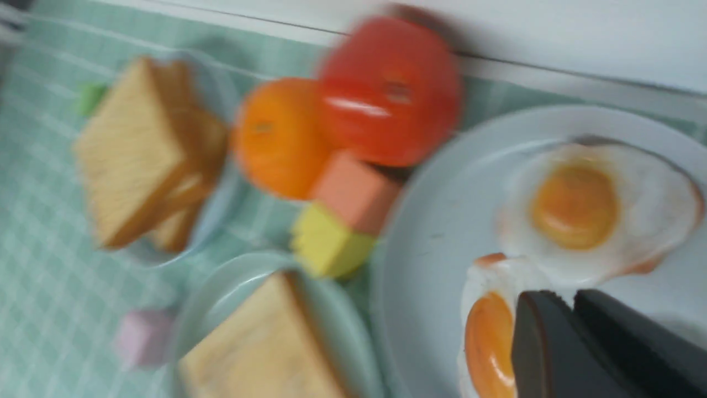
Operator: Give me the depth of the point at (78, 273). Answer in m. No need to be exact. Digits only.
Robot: 0.53
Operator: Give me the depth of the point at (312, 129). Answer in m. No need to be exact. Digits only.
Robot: 0.28
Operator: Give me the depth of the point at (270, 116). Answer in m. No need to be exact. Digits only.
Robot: 0.28
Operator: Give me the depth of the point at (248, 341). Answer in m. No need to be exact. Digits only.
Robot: 0.33
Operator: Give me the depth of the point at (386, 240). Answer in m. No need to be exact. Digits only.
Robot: 0.29
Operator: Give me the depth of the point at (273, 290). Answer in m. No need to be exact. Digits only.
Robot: 0.33
